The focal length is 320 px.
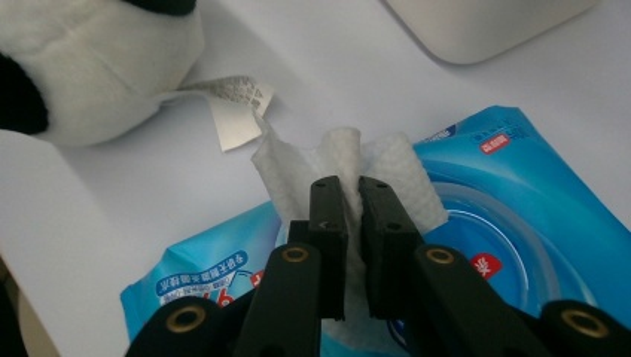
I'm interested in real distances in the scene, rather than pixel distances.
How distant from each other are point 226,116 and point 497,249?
178mm

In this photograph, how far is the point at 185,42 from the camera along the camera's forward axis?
0.615 ft

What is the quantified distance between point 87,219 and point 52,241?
0.88 inches

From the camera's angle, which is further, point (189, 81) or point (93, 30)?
point (189, 81)

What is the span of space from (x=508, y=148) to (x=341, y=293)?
4.21 inches

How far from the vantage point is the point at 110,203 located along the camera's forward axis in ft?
0.663

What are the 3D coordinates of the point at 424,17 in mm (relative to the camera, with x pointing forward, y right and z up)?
(218, 74, 109)

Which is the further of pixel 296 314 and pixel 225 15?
pixel 225 15

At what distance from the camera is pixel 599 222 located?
0.410 feet

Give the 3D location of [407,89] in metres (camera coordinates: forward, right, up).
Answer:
(0.228, 0.065, 0.063)

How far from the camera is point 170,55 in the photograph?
0.605 ft

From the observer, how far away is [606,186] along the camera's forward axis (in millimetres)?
204

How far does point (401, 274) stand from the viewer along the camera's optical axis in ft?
0.247

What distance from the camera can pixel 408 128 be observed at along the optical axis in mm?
219

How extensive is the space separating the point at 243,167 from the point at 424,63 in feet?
0.494

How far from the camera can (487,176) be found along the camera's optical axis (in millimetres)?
134

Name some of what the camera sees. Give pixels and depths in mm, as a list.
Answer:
- pack (512, 223): 126 mm
- white wipe (283, 171): 120 mm

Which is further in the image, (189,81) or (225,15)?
(225,15)
